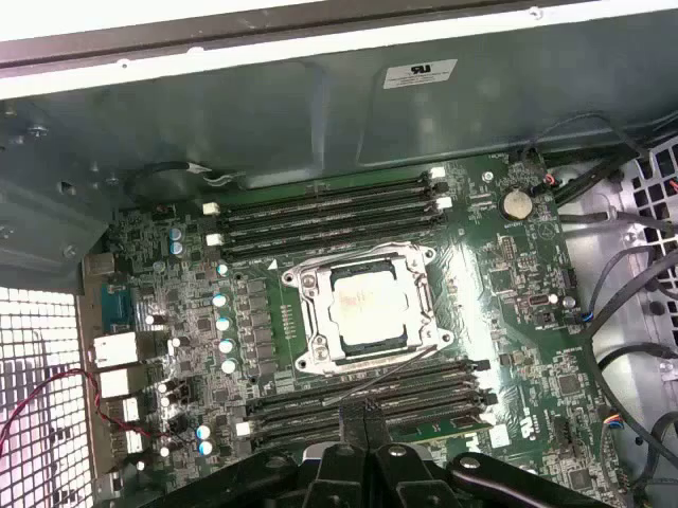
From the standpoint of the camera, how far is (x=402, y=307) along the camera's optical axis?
0.267 metres

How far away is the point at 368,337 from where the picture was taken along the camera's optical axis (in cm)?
26.4

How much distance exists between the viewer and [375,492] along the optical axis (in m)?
0.104

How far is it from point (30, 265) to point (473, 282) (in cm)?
25.3

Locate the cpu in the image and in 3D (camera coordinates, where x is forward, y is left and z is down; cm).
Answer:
(362, 307), at (26.6, -1.6, 3.1)

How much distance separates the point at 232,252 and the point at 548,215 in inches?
8.52

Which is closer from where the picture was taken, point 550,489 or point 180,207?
point 550,489

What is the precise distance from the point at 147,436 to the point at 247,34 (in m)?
0.226

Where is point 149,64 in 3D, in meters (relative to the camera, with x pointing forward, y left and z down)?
(0.150, 0.067, -0.070)

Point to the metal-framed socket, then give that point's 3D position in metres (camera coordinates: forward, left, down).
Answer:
(302, 284), at (0.271, 0.022, 0.017)

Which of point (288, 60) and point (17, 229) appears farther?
point (17, 229)

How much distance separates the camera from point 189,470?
25.4cm

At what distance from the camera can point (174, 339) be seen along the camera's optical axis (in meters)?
0.266

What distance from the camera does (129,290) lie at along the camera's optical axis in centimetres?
26.7

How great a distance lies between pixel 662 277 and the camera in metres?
0.253

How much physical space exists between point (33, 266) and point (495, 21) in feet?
0.762

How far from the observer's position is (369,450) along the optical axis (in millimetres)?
118

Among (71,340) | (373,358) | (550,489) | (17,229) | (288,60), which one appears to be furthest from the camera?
(373,358)

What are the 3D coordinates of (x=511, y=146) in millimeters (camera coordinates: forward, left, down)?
(285, -119, -76)
